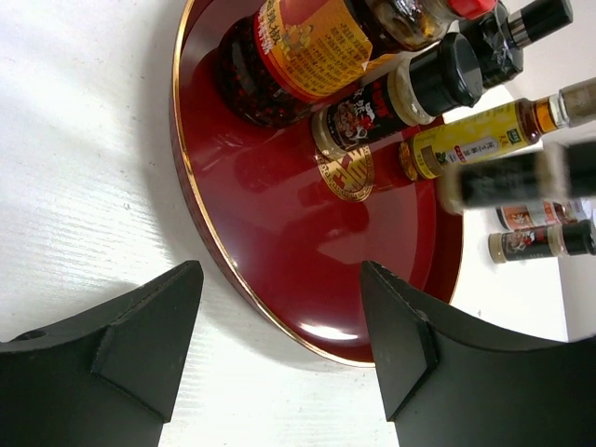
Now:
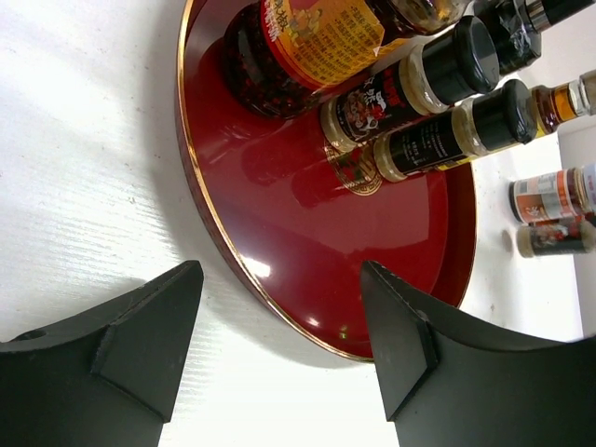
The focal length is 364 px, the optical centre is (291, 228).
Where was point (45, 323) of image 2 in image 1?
[42, 325]
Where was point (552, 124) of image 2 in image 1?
[534, 135]
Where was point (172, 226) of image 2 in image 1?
[166, 232]
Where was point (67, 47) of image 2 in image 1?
[65, 57]
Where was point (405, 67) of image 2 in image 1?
[393, 80]
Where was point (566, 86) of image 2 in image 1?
[547, 99]
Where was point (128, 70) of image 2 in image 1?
[124, 79]
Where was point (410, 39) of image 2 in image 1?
[396, 55]
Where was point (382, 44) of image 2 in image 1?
[370, 59]
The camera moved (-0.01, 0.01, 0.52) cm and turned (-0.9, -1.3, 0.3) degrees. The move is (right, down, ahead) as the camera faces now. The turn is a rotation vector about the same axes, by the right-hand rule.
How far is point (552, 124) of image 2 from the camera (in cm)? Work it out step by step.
Match in image 1: (534, 135)
Lens distortion: small
Corrected for the turn = (534, 135) rotated by (0.9, 1.3, -0.3) degrees = (547, 126)
Parallax in x = 547 - 552 = -5 px, too small to triangulate
Estimated depth ≈ 26.0 cm
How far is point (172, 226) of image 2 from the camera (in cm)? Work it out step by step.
Match in image 1: (166, 232)
Lens distortion: small
Corrected for the turn = (166, 232) rotated by (0.9, 1.3, -0.3) degrees = (175, 227)
Parallax in x = 175 - 172 = 3 px, too small to triangulate
Estimated depth ≈ 17.6 cm
